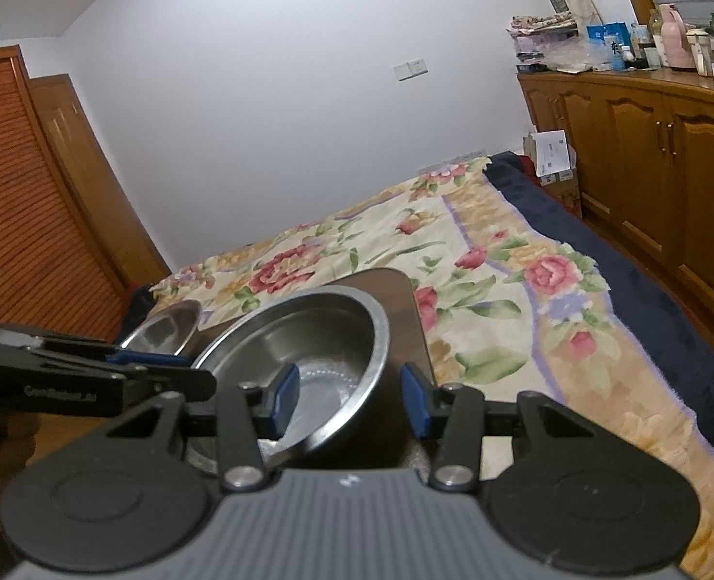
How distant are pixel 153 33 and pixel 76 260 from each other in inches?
54.97

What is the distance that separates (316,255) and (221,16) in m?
1.486

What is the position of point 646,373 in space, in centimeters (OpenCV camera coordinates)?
(36.8, 10.7, 33.6)

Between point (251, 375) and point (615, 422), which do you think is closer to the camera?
point (251, 375)

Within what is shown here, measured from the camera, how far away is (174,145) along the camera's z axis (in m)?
1.735

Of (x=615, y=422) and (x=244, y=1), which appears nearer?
(x=615, y=422)

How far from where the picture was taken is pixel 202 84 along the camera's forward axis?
1565mm

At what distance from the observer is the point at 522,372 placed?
1.460 ft

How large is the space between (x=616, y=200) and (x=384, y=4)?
1.418 m

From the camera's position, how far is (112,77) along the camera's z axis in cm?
148.0

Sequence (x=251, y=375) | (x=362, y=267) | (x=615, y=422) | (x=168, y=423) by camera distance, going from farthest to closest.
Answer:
(x=362, y=267) > (x=615, y=422) > (x=251, y=375) > (x=168, y=423)

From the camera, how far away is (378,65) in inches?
60.96

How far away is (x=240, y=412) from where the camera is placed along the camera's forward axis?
0.082 m

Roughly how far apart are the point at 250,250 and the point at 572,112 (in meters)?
1.448

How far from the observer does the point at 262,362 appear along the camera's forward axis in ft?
0.675

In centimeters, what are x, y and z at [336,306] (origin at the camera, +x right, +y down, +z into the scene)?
(-1.1, 0.9, 18.8)

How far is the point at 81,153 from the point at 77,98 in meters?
0.442

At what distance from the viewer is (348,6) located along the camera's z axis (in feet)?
4.524

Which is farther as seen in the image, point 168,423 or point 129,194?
point 129,194

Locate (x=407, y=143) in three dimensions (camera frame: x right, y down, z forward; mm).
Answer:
(265, -764, 1759)

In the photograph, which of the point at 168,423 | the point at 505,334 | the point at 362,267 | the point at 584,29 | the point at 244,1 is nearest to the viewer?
the point at 168,423

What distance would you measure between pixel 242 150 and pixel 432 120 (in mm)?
1020

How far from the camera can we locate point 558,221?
2.327 feet
